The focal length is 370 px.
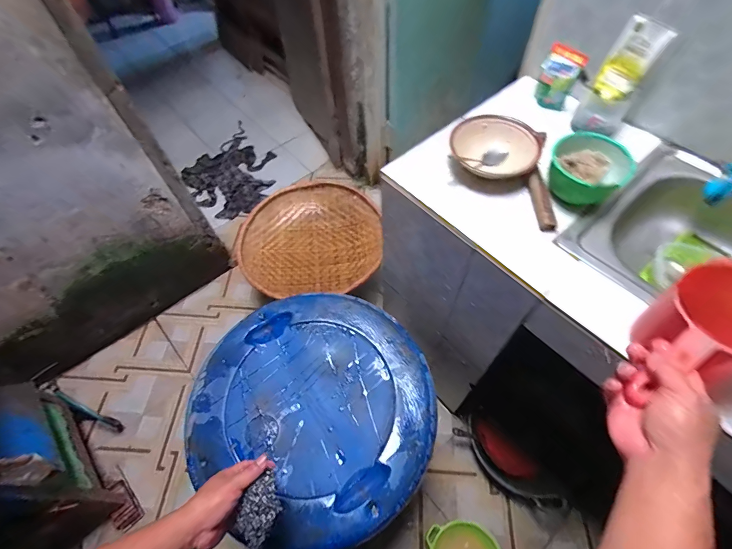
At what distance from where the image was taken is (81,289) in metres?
1.233

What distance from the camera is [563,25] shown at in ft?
2.478

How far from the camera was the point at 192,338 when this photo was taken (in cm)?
150.0

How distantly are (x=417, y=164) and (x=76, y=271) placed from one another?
1.141 m

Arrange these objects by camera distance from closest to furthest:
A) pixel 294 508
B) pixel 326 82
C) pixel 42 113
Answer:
pixel 294 508 < pixel 42 113 < pixel 326 82

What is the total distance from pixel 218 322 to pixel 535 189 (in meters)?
1.329

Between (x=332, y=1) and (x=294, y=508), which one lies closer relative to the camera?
(x=294, y=508)

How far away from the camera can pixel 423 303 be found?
1.022m

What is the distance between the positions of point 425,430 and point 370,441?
0.384 ft

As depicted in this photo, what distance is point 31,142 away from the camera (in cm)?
88.9

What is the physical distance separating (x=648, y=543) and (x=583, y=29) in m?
0.857

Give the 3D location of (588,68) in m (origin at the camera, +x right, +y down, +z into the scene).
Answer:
(0.462, -0.428, 0.758)

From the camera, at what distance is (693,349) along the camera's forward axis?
0.394 meters

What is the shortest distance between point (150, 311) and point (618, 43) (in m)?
1.684

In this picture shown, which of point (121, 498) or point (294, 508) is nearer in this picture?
point (294, 508)

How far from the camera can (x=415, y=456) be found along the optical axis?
743mm

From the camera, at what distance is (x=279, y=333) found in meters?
0.881

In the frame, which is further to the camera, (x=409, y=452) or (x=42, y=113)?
(x=42, y=113)

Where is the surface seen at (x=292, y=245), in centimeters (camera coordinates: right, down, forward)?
(-29.5, -11.7, 147.2)

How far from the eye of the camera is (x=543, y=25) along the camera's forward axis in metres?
0.803

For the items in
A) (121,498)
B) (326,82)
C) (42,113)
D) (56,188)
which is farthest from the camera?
(326,82)

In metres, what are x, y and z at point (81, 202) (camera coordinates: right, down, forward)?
(-0.830, -0.210, 1.067)

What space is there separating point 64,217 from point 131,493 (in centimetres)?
90.2
